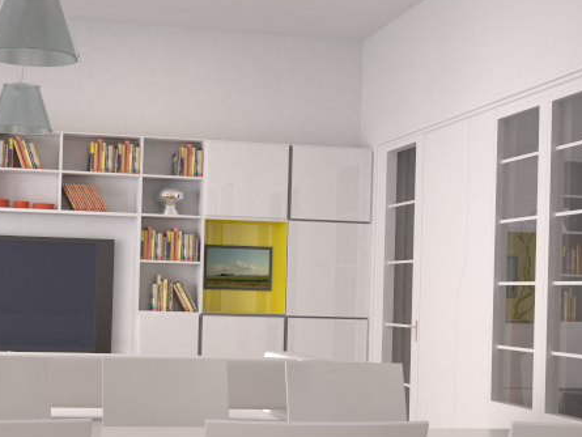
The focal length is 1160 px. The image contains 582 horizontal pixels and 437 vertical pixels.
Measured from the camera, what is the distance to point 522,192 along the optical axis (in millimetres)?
7396

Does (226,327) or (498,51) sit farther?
(226,327)

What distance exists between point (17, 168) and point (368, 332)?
330 centimetres

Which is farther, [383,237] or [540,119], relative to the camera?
[383,237]

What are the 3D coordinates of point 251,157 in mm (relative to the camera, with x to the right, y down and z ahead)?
(-336, -516, 9911)

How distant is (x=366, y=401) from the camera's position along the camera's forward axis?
4.49m

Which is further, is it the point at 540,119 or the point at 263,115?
the point at 263,115

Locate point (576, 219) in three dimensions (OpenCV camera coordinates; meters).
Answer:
(1.62, 0.01, 6.71)

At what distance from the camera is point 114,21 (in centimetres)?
1004

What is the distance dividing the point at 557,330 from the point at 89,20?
514 centimetres

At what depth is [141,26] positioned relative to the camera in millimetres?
10134

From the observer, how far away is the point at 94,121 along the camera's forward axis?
9987mm

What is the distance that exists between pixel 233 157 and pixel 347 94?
1349mm

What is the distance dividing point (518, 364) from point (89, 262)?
399 centimetres

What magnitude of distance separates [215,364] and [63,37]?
1.81 meters

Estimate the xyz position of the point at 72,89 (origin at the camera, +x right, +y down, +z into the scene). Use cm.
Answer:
(-188, -111, 995)

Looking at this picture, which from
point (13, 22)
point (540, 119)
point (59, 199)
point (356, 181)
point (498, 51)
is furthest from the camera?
point (356, 181)

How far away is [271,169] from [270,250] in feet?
2.45

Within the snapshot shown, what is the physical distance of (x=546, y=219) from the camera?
6972 mm

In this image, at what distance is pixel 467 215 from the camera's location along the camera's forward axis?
8.11 m

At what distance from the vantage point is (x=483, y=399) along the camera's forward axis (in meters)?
7.70

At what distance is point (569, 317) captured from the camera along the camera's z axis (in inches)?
265

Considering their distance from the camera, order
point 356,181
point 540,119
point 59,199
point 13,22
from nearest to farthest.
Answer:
point 13,22, point 540,119, point 59,199, point 356,181
